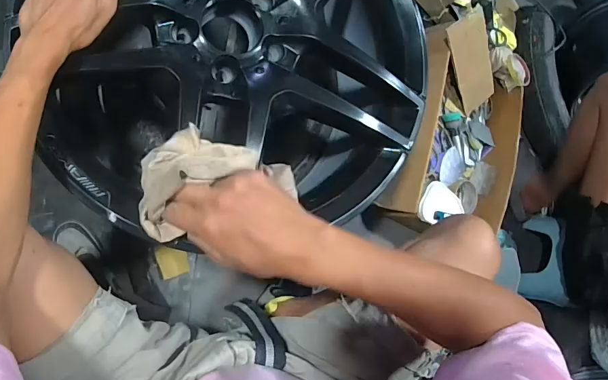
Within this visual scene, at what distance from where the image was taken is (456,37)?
2.761 feet

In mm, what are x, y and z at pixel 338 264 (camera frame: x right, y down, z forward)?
(30, 63, 354)

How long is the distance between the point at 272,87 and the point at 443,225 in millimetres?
277

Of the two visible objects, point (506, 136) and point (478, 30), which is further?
point (506, 136)

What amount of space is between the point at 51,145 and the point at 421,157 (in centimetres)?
68.1

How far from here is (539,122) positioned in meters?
1.17

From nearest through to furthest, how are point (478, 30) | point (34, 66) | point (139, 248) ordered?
point (34, 66) < point (139, 248) < point (478, 30)

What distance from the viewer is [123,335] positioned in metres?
0.37

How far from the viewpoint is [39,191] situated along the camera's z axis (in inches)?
26.33

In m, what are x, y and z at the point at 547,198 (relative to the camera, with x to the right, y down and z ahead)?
(0.749, 0.026, 1.110)

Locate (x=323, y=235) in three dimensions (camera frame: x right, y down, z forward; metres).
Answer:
(0.017, 0.038, 0.356)

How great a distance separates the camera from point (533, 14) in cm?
104.4

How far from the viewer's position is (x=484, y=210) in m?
0.93

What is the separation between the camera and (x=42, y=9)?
319mm

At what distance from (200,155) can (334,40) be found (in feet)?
0.82

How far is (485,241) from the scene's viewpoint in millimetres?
496

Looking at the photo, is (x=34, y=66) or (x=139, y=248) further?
(x=139, y=248)

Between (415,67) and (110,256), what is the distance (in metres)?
0.60

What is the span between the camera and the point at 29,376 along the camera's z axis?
290 millimetres

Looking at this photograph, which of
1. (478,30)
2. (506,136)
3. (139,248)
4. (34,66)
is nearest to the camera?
(34,66)

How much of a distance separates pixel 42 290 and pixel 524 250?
1.23 m

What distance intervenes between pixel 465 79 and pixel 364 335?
67.5 centimetres

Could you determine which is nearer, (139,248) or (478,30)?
(139,248)
